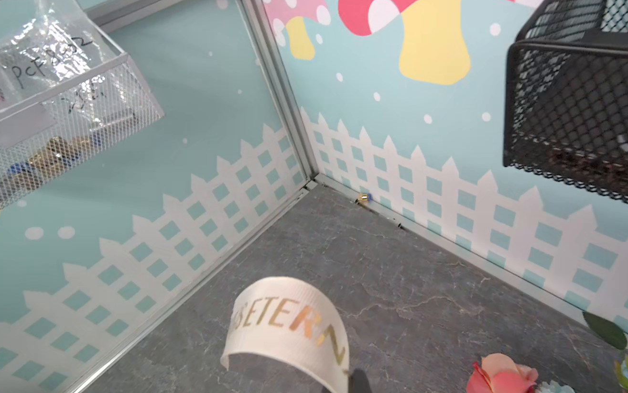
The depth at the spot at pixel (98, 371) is 63.3 cm.
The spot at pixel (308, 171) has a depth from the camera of 82.7 cm.
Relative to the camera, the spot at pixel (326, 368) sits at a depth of 8.0 cm.
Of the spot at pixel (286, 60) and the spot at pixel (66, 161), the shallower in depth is the spot at pixel (66, 161).
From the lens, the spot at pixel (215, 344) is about 55.5 cm away.
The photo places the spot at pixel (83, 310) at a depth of 61.8 cm.
